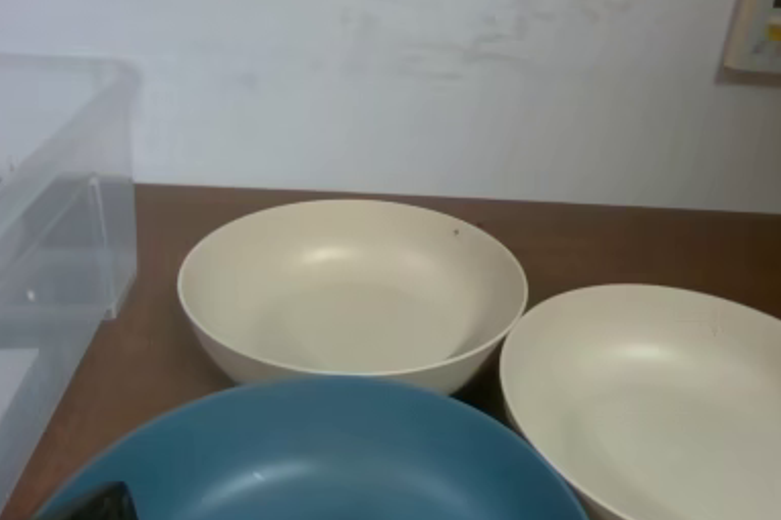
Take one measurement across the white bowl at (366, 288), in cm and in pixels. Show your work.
Actual size ≈ 19.8 cm
Opposite edges: (178, 285), (524, 302)
Size in the image = sqrt((524 - 178)^2 + (302 - 285)^2) = 346 px
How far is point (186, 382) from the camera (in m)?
0.36
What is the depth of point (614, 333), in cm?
40.7
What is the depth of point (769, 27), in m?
0.58
